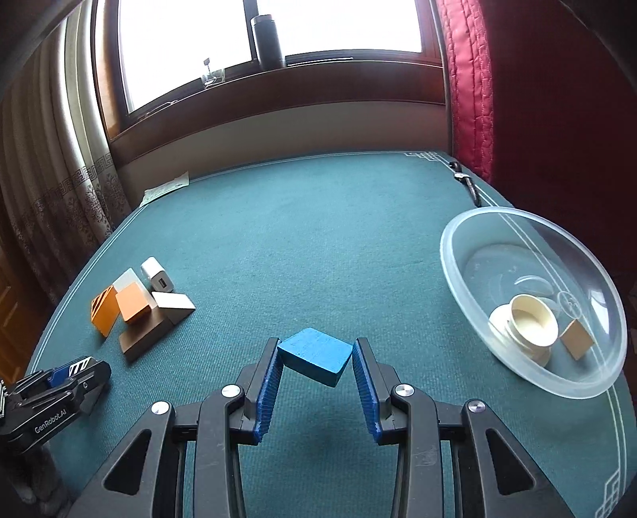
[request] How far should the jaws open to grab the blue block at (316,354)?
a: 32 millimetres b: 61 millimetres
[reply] a
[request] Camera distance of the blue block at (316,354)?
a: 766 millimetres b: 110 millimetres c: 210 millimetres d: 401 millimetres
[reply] b
